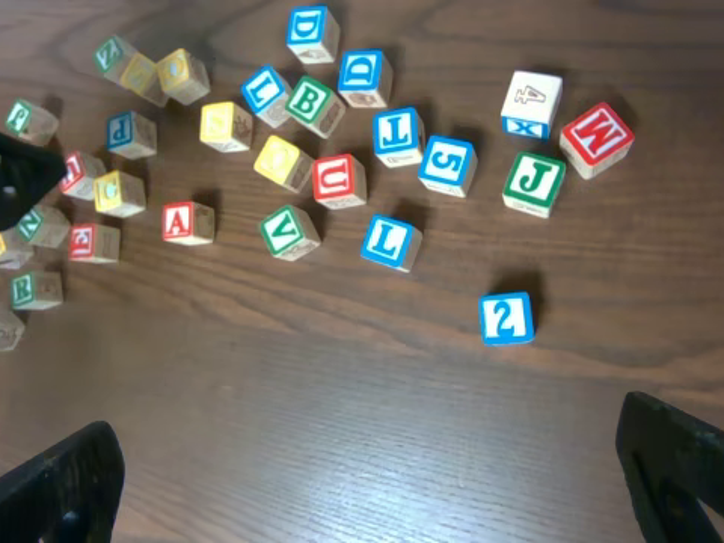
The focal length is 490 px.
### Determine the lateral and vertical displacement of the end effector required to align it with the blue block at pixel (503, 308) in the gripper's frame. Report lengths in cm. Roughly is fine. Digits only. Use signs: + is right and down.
(9, 7)

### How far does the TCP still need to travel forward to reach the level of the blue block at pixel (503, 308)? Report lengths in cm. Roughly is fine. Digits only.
19

